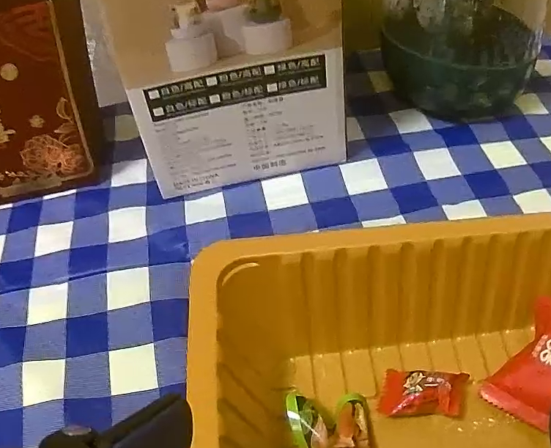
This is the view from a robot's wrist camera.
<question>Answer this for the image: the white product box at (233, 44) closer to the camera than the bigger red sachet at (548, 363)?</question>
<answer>No.</answer>
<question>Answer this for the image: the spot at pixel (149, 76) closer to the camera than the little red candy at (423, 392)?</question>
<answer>No.</answer>
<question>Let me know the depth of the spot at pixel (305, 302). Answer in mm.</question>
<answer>268 mm.</answer>
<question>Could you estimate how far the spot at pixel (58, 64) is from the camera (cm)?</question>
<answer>32.4 cm.</answer>
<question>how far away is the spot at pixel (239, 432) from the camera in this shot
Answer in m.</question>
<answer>0.214 m.</answer>
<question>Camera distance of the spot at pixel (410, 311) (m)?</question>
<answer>0.273 m.</answer>
